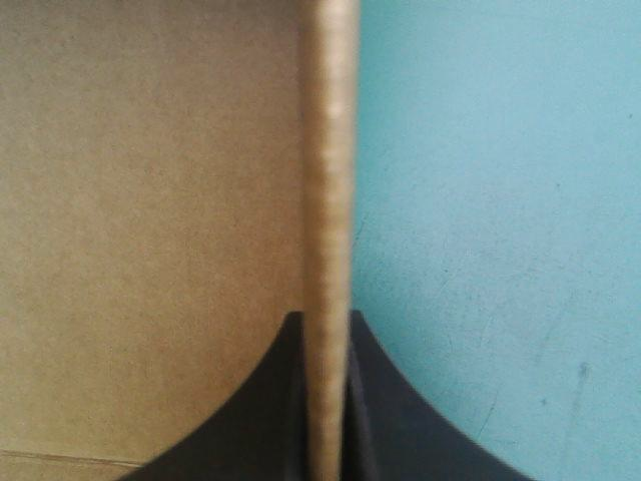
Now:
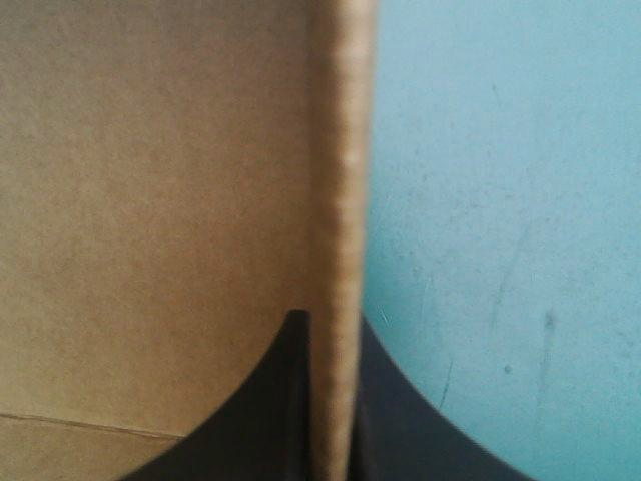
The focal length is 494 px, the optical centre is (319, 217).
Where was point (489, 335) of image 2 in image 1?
[531, 372]
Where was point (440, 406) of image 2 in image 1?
[483, 422]
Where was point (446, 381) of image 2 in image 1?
[491, 403]
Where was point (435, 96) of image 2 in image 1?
[509, 185]
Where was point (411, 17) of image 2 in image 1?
[498, 128]
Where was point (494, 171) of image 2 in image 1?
[550, 247]
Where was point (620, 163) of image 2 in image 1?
out of view
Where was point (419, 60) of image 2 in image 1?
[500, 158]
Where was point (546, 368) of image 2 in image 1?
[576, 408]
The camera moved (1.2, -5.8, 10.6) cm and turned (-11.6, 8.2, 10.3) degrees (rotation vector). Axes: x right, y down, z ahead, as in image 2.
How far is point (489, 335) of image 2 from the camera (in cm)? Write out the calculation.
In image 1: (531, 372)
Lens distortion: small
With the camera's turn undone = (531, 372) rotated by (11.6, -8.2, -10.3) degrees = (460, 232)
Disparity in y = 232 - 335 = -103 px
Pixels from centre = 232 - 217 = 15 px
Depth = (focal length * move down - pixels from centre * move ahead) / disparity = (494 * (-5.8) - 15 * 10.6) / (-103) = (-2865.2 - 159) / (-103) = -3024.2 / (-103) = 29.4 cm
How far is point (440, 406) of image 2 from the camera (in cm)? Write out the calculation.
In image 1: (483, 422)
Lens distortion: small
With the camera's turn undone = (483, 422) rotated by (11.6, -8.2, -10.3) degrees = (423, 284)
Disparity in y = 284 - 406 = -122 px
Pixels from centre = 284 - 217 = 67 px
Depth = (focal length * move down - pixels from centre * move ahead) / disparity = (494 * (-5.8) - 67 * 10.6) / (-122) = (-2865.2 - 710.2) / (-122) = -3575.4 / (-122) = 29.3 cm
